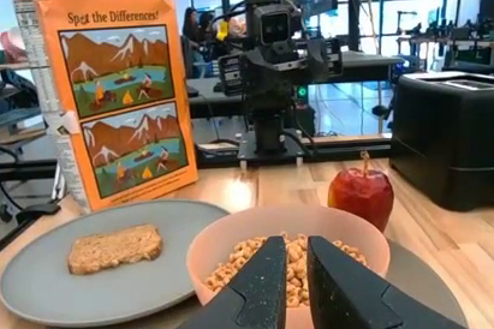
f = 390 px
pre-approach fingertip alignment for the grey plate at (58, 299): 213 mm left, 186 mm down
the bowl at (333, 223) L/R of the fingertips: right
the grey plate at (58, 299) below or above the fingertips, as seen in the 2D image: below
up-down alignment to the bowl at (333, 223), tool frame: 123 mm down
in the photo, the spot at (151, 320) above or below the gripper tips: below
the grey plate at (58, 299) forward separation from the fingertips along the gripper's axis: 224 mm
